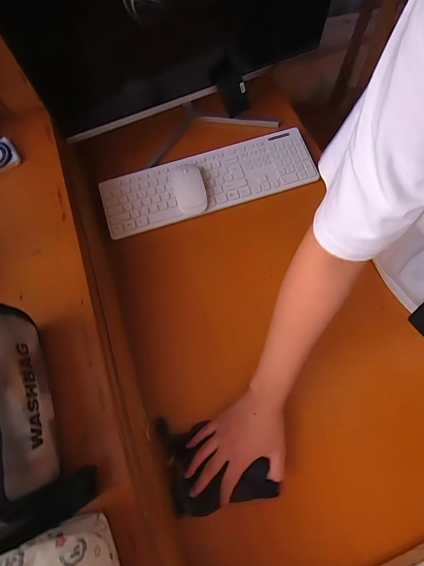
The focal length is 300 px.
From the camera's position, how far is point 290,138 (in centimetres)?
63.7

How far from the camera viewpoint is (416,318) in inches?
17.69

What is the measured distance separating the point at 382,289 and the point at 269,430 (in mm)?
356

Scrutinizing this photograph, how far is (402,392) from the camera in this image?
566 mm

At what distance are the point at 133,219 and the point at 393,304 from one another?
0.531m

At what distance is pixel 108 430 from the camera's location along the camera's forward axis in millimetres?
369

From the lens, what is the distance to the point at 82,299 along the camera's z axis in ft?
1.389

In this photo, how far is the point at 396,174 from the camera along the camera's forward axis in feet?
0.715

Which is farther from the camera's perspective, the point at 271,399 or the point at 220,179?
the point at 220,179

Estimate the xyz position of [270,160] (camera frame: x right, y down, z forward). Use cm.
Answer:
(12.1, -25.2, 62.3)

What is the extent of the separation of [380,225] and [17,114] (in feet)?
2.039

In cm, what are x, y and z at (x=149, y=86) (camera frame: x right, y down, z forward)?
(-14.9, -46.6, 72.0)

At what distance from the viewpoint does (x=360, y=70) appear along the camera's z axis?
1.054m

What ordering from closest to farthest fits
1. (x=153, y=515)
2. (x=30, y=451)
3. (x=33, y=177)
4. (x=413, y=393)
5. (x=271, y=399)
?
(x=30, y=451)
(x=153, y=515)
(x=271, y=399)
(x=33, y=177)
(x=413, y=393)

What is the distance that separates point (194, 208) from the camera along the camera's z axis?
583 millimetres

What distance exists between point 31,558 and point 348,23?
1.603 m

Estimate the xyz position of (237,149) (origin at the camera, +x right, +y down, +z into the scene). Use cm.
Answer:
(5.4, -27.7, 63.1)

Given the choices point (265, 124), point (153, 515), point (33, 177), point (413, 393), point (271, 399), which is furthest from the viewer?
point (265, 124)

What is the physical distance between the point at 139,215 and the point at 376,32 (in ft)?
3.426

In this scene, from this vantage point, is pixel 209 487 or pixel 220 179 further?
pixel 220 179

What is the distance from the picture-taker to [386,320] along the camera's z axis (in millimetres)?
589

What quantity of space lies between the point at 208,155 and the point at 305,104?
27.63 inches
